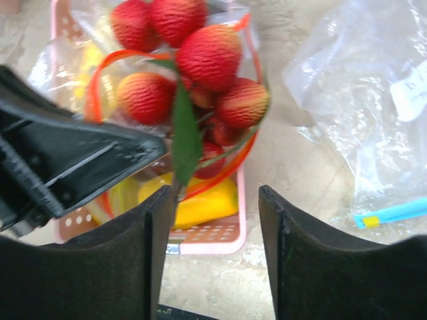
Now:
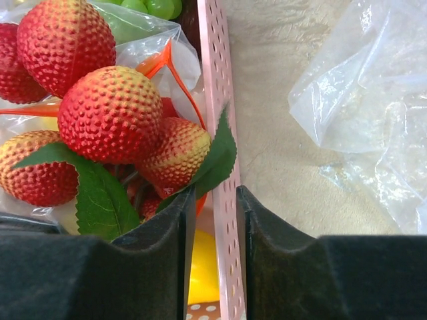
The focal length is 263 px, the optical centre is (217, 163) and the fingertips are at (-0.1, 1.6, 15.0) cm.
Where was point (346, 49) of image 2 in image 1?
[318, 47]
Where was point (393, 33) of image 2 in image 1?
[347, 39]
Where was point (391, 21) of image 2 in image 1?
[346, 31]
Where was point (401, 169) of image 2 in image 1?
[348, 125]
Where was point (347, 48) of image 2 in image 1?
[318, 46]
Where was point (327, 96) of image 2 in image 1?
[306, 75]
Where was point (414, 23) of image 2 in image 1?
[360, 34]
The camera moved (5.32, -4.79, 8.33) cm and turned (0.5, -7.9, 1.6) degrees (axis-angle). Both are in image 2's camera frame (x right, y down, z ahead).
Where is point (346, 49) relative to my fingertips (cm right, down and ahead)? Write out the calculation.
In image 1: (318, 47)
Lens distortion: small
Without the rotation = (318, 47) rotated by (-0.5, 7.9, -1.6) degrees = (358, 39)
Disparity in x = 358 - 346 = 12 px
Pixels from centre = 358 - 217 = 141 px
Depth = (focal length · move right - pixels from centre · move ahead) / disparity = (263 · 5.32 - 141 · 8.33) / 12 = (1399.16 - 1174.53) / 12 = 224.63 / 12 = 18.7 cm
Right of the camera = (x - centre x) · depth / focal length = (346 - 217) · 18.7 / 263 = 9.2 cm
Down from the camera = (y - centre y) · depth / focal length = (49 - 163) · 18.7 / 263 = -8.1 cm
From the fingertips = (right, down, depth) - fingertips = (9.2, -8.1, 18.7) - (-0.1, 1.6, 15.0) = (9.3, -9.7, 3.7) cm
Between the fingers? no
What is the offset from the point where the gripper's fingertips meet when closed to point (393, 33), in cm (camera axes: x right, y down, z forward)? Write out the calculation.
In image 1: (347, 39)
Lens distortion: small
Without the rotation = (347, 39) rotated by (-0.5, 7.9, -1.6) degrees = (391, 27)
Disparity in y = 27 - 33 = -6 px, too small to triangulate
Depth by eye ≈ 17.5 cm
Right of the camera ≈ 11.9 cm
Down from the camera ≈ -8.8 cm
From the fingertips = (right, down, depth) - fingertips = (11.9, -8.8, 17.5) - (-0.1, 1.6, 15.0) = (12.0, -10.4, 2.5) cm
Between the fingers? no
